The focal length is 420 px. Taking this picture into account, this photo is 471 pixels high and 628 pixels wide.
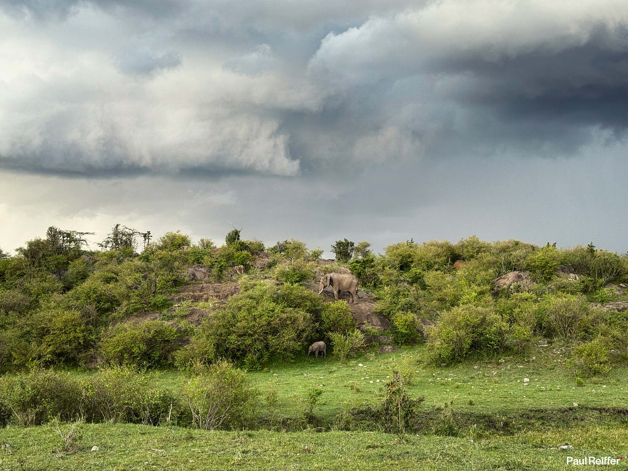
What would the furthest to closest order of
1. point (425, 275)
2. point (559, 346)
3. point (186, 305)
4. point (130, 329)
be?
point (425, 275), point (186, 305), point (130, 329), point (559, 346)

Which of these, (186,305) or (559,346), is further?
(186,305)

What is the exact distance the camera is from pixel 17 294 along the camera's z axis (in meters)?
48.8

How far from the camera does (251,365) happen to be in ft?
118

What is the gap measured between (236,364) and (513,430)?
80.0 ft

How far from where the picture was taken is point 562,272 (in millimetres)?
57938

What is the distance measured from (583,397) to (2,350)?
46.3 m

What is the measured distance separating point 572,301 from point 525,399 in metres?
15.3

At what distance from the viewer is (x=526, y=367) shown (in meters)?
30.0

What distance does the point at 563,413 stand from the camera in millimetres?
19828

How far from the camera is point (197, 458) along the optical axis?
13984 mm

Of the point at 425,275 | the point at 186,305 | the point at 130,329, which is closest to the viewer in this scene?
the point at 130,329

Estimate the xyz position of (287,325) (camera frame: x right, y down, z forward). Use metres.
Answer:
(-2.41, 8.14, 37.94)

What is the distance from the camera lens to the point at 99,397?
20.3 meters

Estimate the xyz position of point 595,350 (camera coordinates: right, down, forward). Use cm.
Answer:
(1826, 743, 2708)

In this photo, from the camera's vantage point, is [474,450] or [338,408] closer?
[474,450]

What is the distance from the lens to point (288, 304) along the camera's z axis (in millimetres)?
40812

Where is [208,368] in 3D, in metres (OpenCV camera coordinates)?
(-6.51, 8.25, 25.94)

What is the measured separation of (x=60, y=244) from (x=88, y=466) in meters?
66.9

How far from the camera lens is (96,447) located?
603 inches

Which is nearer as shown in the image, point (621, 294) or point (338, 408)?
point (338, 408)

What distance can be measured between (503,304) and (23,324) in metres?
47.3

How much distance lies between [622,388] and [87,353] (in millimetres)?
42954
